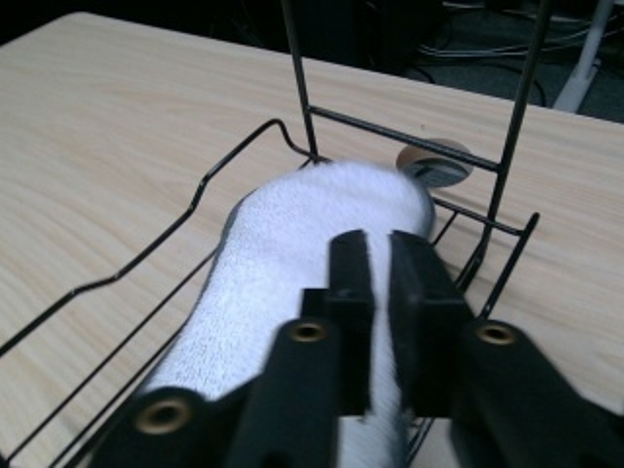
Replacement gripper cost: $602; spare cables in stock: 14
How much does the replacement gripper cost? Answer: $602
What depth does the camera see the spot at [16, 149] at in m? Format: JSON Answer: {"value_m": 0.363}
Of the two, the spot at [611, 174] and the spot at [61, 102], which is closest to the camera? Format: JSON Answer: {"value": "spot at [611, 174]"}
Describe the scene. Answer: A black gripper is over a white, fuzzy, rounded item lying in a black wire rack. The rack stands on a light wood-grain surface. Cables can be seen in the dark area behind it.
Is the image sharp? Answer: No, it's somewhat blurry.
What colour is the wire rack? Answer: The wire rack is black.
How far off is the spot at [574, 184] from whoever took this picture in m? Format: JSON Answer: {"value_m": 0.235}
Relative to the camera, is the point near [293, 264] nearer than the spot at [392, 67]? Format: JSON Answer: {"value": true}
